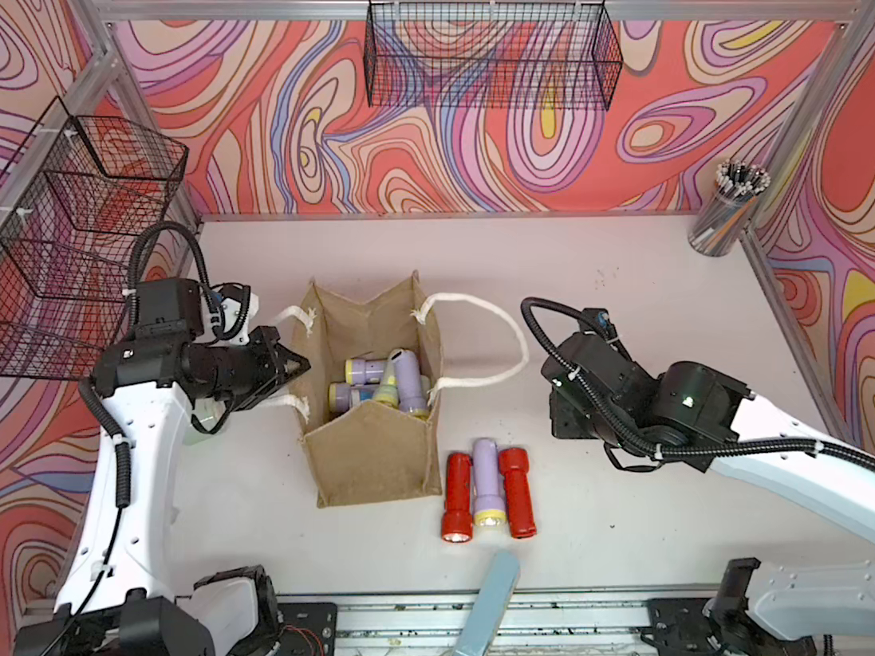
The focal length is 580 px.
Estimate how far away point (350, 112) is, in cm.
107.7
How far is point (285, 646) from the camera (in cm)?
73.6
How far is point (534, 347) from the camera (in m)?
0.545
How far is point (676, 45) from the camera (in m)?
0.989
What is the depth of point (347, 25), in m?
0.957
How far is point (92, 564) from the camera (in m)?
0.406
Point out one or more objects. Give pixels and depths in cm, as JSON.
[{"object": "silver metal pen cup", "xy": [715, 230], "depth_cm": 111.5}]
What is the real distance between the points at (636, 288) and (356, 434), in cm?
64.7
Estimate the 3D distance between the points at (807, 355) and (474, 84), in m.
0.783
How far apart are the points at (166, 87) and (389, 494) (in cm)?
77.9
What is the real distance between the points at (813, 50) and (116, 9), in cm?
112.3
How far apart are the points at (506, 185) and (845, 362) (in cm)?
67.9
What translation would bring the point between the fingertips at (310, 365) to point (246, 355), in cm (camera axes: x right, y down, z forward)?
-5.1, -2.6, -9.8
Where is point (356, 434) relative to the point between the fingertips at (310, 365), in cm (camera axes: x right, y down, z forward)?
6.8, 7.3, -5.9
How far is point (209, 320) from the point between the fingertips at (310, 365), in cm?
14.2
